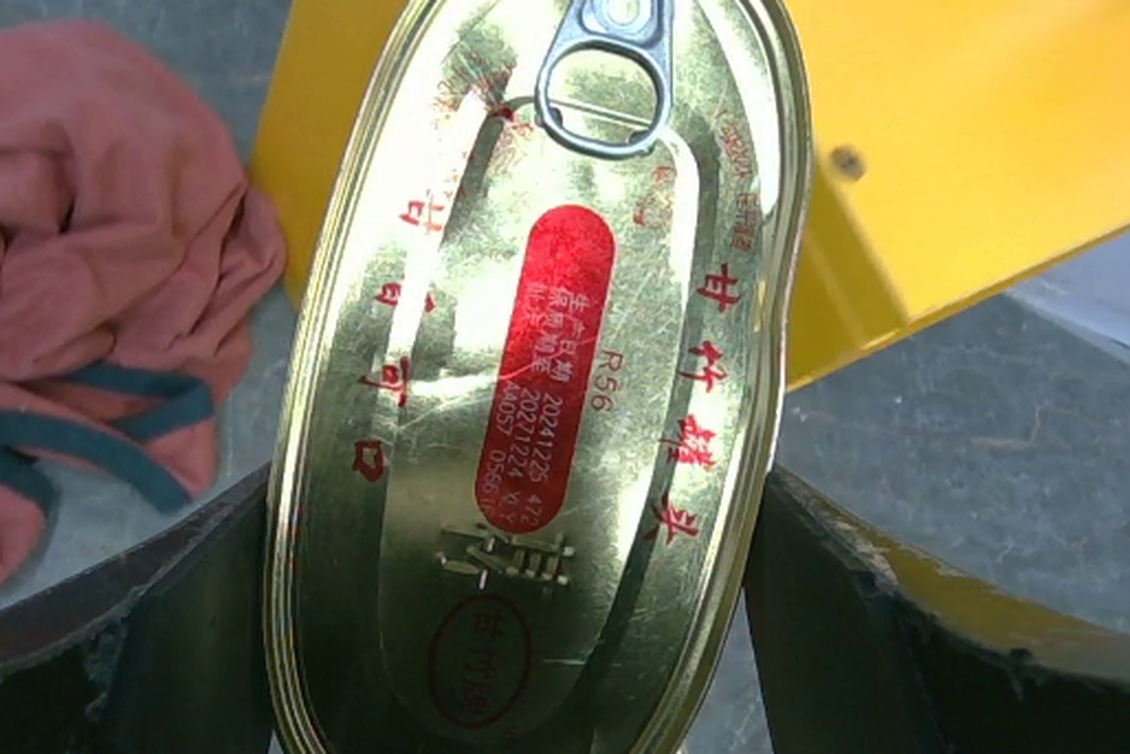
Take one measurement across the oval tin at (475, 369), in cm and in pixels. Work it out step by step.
Physical span ≈ 7.0 cm
Edge pixels: (297, 336), (774, 426)
Apparent span = √((774 − 297)² + (426 − 336)²) = 485 px
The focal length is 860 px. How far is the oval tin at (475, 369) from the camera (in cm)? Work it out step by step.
Distance = focal length × physical span ÷ apparent span = 860 × 7.0 ÷ 485 = 12.4 cm
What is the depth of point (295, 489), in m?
0.118
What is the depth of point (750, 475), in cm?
12.5
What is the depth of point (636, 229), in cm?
12.9
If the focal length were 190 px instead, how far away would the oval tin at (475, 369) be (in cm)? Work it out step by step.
Distance = focal length × physical span ÷ apparent span = 190 × 7.0 ÷ 485 = 2.7 cm
